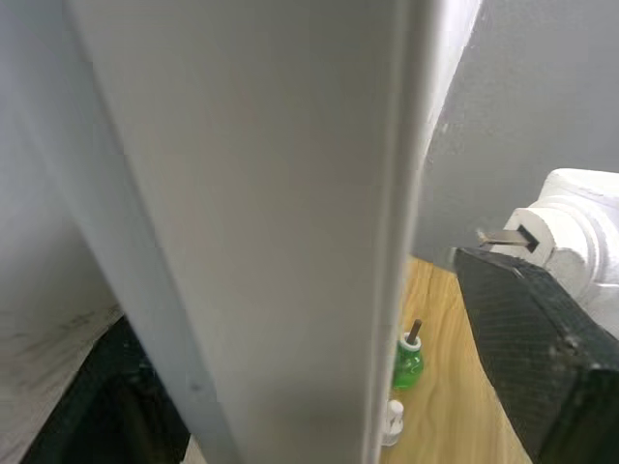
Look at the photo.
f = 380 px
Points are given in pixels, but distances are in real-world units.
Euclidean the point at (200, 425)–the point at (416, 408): 34 cm
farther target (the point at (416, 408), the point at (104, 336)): the point at (416, 408)
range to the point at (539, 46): 53 cm
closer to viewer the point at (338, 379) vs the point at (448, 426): the point at (338, 379)
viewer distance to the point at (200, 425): 7 cm
